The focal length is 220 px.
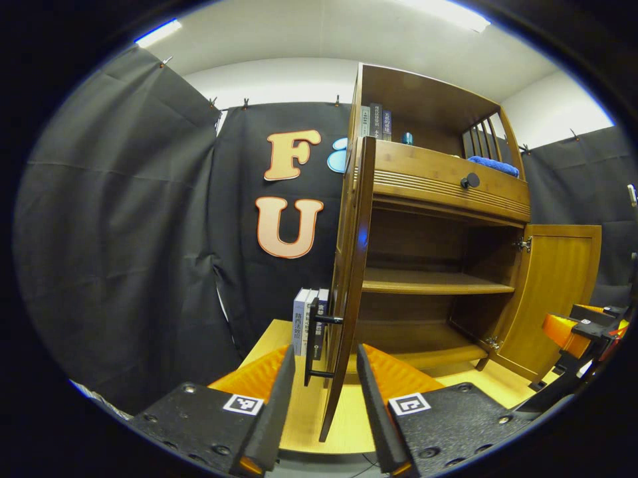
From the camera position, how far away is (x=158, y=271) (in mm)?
639

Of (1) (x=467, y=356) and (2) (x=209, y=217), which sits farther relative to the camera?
(2) (x=209, y=217)

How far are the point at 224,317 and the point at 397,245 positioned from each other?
2.964ft

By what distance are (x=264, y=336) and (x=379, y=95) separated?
117.8cm

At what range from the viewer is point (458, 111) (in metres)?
0.576

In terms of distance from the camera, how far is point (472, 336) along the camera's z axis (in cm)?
55.9

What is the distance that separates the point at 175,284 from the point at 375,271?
0.798 m

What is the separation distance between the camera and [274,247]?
3.159 feet

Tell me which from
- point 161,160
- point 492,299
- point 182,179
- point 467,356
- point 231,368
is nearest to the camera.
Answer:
point 467,356

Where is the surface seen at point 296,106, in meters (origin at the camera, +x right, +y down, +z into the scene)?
(-0.131, -0.828, 0.954)

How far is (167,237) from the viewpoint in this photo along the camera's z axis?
69.5cm

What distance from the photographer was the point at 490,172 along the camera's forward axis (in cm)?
40.5

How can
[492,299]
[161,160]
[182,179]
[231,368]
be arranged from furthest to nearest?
[231,368] > [182,179] > [161,160] > [492,299]

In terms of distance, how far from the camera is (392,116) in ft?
2.474

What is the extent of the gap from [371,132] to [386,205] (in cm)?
32.8

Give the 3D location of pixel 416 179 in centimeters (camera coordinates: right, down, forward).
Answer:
(21.1, -14.9, 41.3)

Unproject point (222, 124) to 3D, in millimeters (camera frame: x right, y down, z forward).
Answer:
(-557, -744, 963)

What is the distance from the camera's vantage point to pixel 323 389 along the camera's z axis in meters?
0.471

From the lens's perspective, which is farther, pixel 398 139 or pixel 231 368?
pixel 231 368

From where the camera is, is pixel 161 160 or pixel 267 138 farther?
pixel 267 138

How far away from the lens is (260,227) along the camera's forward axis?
0.963 meters

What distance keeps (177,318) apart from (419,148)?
43.01 inches

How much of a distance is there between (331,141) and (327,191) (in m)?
0.299
